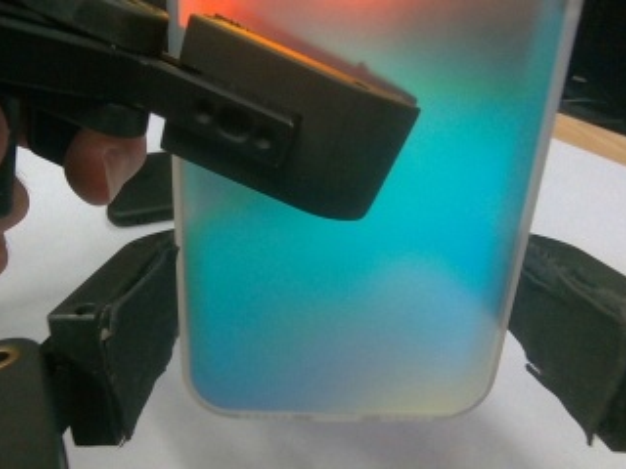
the translucent blue-tinted phone case at (347, 243) distance from viewpoint - 7.6 centimeters
camera range to the surface at (278, 106) - 7.0 centimeters
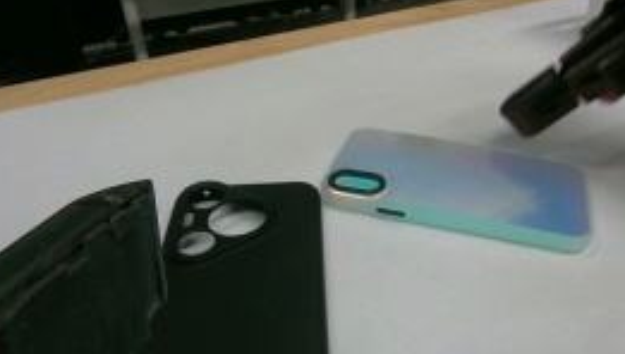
the black case at (233, 316) distance from viewpoint - 21.9 centimeters
camera range to the iridescent case at (460, 185) - 29.2 centimeters
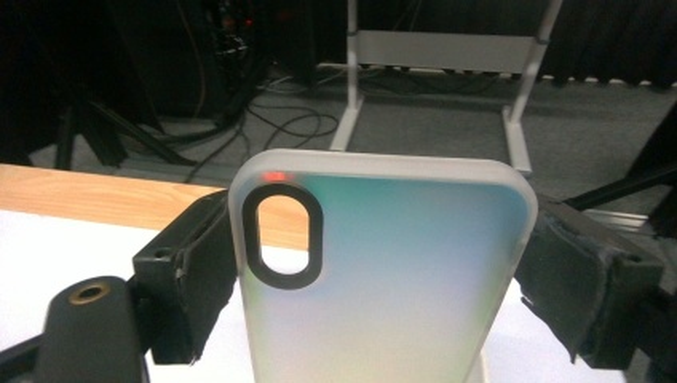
the surface at (24, 122) distance from viewpoint - 121.3 centimeters
camera range to the translucent phone case at (382, 270) - 8.1 centimeters
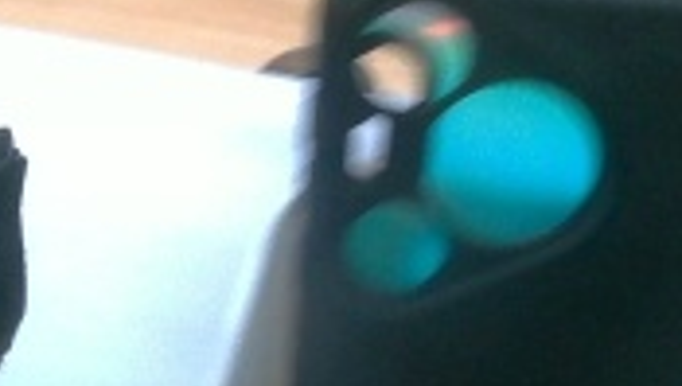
the surface at (208, 87) distance from viewpoint - 31.9 centimeters
camera range to the surface at (83, 208) - 28.6 centimeters
